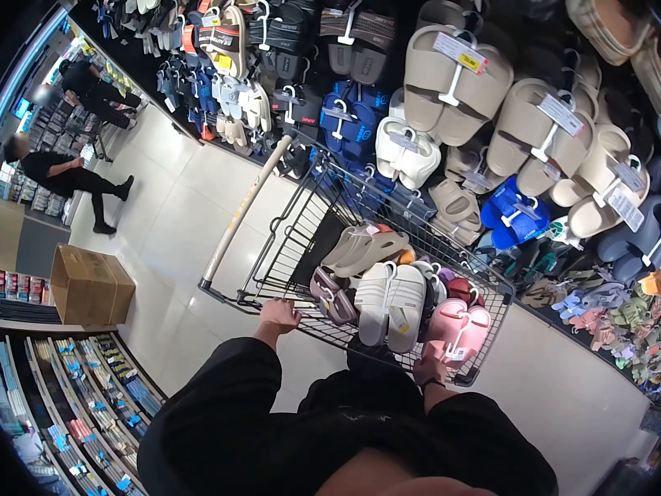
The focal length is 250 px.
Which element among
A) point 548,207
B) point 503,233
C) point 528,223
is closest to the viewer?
point 548,207

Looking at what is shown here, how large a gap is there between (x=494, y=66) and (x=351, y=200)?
2.273 feet

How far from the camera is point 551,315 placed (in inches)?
37.50

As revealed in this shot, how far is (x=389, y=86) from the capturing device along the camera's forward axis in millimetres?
685

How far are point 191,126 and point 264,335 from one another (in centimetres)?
174.8

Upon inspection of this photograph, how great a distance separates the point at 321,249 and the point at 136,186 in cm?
237.9

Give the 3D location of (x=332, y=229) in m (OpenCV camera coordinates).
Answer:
(0.008, -0.062, 0.849)

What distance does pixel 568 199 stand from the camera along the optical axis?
403 millimetres

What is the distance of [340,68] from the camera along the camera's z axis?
54.0 centimetres

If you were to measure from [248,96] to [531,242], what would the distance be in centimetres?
128.1

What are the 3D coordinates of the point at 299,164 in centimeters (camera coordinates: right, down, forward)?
(-15.7, -41.6, 121.2)

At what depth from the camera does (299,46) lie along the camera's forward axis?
0.491 metres

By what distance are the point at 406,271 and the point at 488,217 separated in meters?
0.400

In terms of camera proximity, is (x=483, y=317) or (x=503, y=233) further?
(x=503, y=233)

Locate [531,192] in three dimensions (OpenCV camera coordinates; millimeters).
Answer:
(474, -128, 447)

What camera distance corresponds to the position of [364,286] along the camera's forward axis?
752 millimetres

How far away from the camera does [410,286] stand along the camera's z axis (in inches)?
26.21

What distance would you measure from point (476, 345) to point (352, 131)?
2.673ft

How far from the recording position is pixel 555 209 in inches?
20.19

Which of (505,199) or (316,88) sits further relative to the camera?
(316,88)

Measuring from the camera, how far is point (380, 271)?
74.5 centimetres

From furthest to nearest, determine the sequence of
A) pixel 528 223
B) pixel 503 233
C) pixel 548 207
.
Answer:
pixel 503 233, pixel 528 223, pixel 548 207
